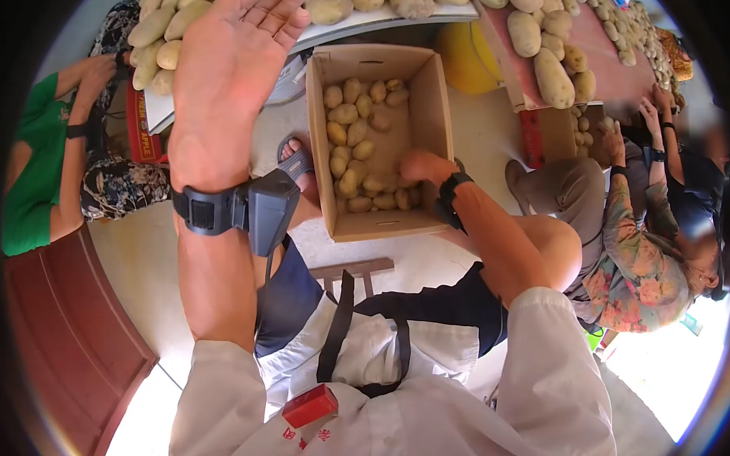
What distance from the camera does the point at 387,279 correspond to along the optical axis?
784 mm

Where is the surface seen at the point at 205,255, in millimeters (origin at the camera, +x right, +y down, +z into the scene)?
(-131, 22, 166)

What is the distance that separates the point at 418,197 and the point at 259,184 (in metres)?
0.581

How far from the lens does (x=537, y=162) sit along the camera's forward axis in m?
0.649

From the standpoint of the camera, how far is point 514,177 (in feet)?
2.330

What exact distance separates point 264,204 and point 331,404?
0.642ft

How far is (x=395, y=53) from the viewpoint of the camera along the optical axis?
1.493 ft

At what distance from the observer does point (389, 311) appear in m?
0.407

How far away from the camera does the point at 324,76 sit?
0.530 metres

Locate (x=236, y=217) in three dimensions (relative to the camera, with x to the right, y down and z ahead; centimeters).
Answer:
(-9.7, -0.8, 16.5)

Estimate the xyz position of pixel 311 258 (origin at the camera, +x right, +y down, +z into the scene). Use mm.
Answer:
(-171, 98, 759)

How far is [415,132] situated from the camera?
2.103 feet

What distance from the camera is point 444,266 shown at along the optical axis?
31.16 inches

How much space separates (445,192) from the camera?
0.388 m

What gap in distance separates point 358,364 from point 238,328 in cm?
18.8

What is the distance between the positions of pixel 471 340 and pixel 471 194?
24.3 centimetres

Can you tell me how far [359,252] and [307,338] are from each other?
45.1cm

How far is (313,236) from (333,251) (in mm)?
82
